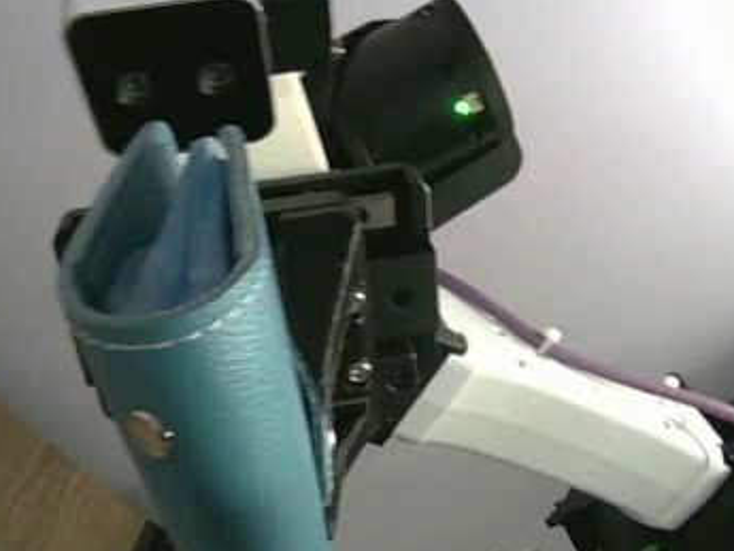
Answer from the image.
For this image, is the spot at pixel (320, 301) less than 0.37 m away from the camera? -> yes
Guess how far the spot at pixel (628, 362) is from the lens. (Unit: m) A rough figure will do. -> roughly 0.77 m
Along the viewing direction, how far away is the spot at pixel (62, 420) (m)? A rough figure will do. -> roughly 0.79 m
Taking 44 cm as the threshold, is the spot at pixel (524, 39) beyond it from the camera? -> yes
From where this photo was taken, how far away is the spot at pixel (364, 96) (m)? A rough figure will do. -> roughly 0.29 m
